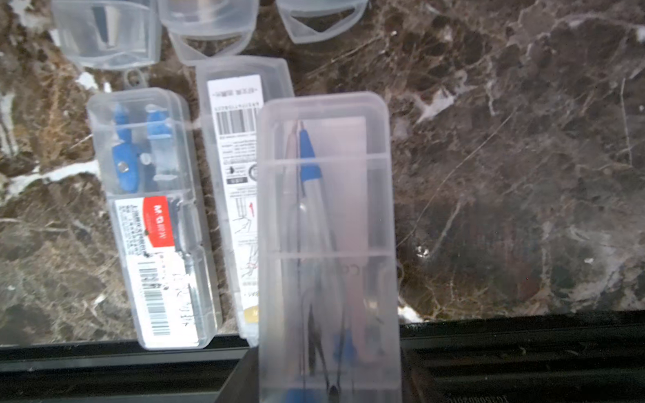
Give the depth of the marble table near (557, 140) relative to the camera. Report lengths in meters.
0.132
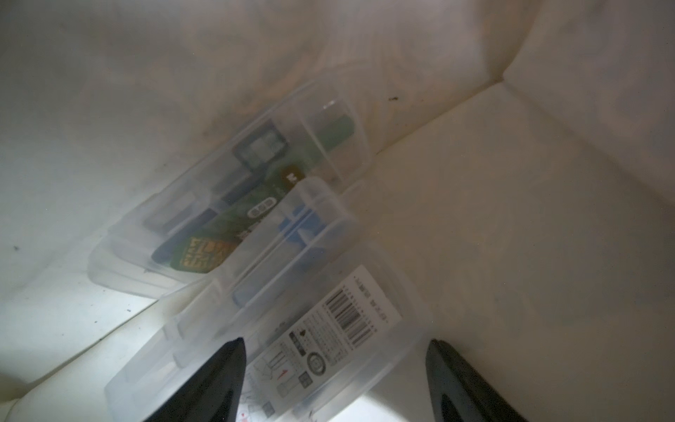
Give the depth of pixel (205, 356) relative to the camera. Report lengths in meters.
0.128
